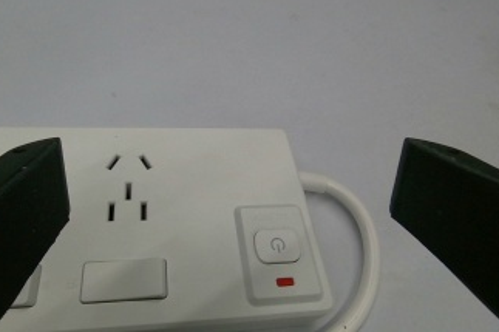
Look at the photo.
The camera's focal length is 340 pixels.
### To shift a digital zoom from framing the power button near (275, 241) to framing the power strip, which horizontal direction must the view pan in the image, left or right?
Left

### After rotating the frame by 180°, which direction from the power button near (275, 241), left or right, would you look to find the power strip?
Right

